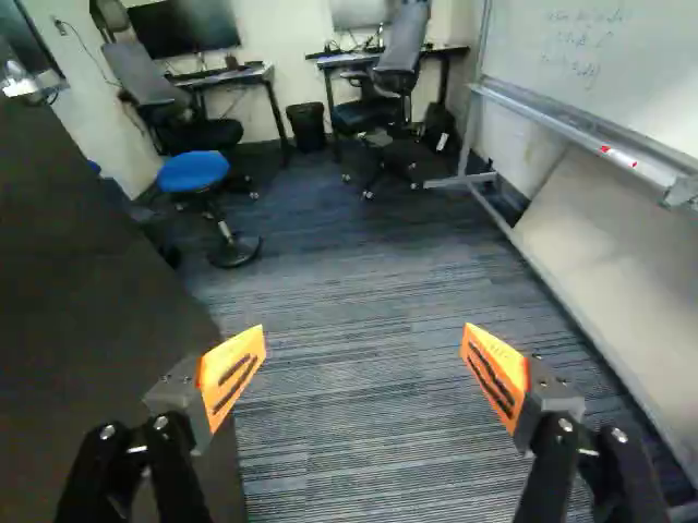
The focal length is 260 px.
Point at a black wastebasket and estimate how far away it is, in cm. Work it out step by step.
Location: (305, 126)
Endpoints: (292, 130), (324, 125)
Size in the image = sqrt((324 - 292)^2 + (130 - 125)^2) = 32 px
Physical size: about 32.0 cm
Depth = focal length * physical size / size in the image = 260 * 32.0 / 32 = 260.0 cm
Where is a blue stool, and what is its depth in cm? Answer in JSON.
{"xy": [195, 170], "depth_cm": 117.6}
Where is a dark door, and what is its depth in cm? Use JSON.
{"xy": [86, 282], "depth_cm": 46.9}
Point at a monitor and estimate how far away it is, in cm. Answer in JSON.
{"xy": [185, 25], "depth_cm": 204.7}
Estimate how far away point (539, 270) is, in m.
1.200
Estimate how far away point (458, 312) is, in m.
1.177
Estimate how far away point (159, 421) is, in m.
0.101
